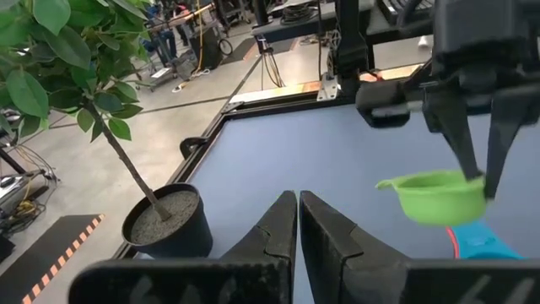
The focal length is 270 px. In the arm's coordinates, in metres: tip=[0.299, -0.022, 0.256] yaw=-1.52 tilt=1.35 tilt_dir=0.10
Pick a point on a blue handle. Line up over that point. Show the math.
Blue handle: at (481, 245)
Going straight down, the gripper lands: below the picture
Offset right in the picture ≈ 0.162 m
Offset up in the picture ≈ 0.103 m
Picture right, in the arm's axes = (cos(yaw), sin(yaw)) = (cos(-1.52), sin(-1.52)) = (0.051, -0.999)
Picture up, in the arm's axes = (-sin(yaw), cos(yaw)) = (0.999, 0.051)
Move = offset right × picture right + offset up × picture up = 0.162 × (0.051, -0.999) + 0.103 × (0.999, 0.051) = (0.111, -0.157) m
New position = tip + move = (0.299, -0.022) + (0.111, -0.157) = (0.410, -0.179) m
Length of the move = √(0.111² + (-0.157)²) = 0.192 m
Lined up before moving (within 0.02 m)? 0.192 ≥ 0.02, so no
